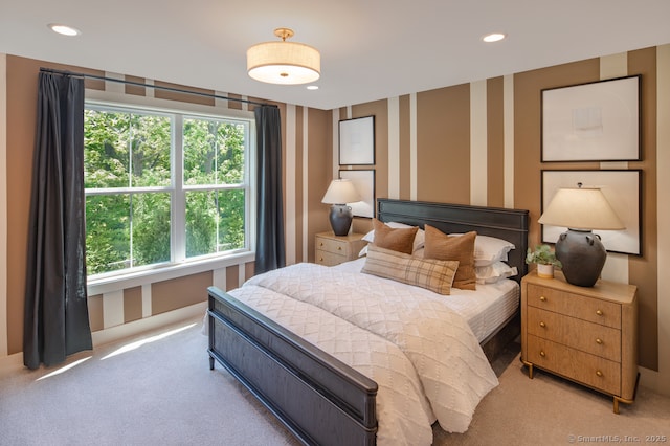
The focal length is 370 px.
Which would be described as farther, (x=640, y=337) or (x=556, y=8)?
(x=640, y=337)

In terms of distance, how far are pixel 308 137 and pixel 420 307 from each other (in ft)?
10.2

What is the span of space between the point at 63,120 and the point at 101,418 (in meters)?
2.23

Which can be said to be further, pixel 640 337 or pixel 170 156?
pixel 170 156

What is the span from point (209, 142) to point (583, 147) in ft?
11.5

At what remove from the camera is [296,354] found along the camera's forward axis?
203 centimetres

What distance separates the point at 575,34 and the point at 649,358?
2.33 metres

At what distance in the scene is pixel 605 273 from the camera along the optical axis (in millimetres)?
2840

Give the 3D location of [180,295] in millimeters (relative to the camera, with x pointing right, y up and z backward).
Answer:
(-1616, -762, -3877)

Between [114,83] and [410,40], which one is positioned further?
[114,83]

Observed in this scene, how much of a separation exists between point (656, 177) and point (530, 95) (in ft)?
3.62

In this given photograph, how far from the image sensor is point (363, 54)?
2682mm

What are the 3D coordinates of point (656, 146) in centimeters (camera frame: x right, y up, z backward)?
(222, 53, -255)

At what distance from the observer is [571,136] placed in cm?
291

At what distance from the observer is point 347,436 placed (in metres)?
1.73

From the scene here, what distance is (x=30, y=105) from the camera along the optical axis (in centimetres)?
285

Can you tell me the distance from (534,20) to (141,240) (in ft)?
11.9

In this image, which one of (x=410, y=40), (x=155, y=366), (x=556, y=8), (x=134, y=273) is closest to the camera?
(x=556, y=8)

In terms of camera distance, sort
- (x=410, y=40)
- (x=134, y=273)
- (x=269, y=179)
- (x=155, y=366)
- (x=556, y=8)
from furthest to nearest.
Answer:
(x=269, y=179) → (x=134, y=273) → (x=155, y=366) → (x=410, y=40) → (x=556, y=8)

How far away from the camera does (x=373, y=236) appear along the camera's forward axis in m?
3.83

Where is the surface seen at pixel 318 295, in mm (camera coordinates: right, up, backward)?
(-114, -511, -2600)

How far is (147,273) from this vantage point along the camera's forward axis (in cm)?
356

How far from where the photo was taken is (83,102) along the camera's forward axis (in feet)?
9.82
